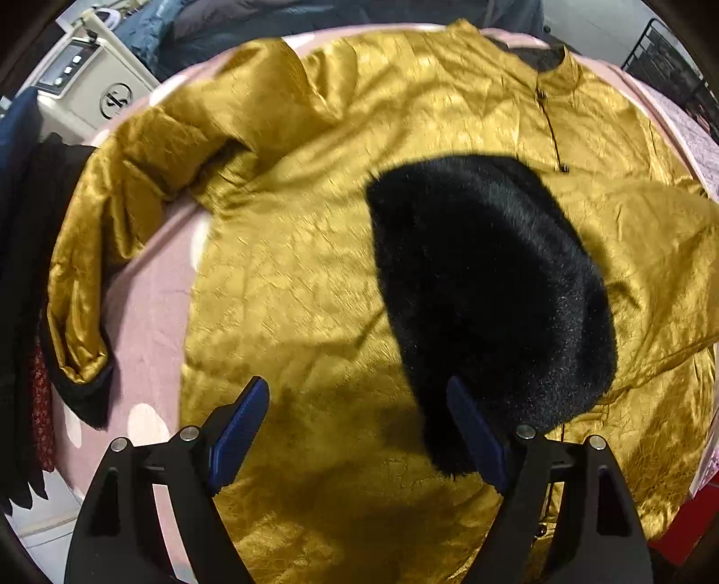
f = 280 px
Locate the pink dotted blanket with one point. x=148, y=324
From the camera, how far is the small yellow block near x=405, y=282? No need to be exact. Small yellow block not visible.
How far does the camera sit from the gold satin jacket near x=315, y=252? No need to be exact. Approximately 16 cm.
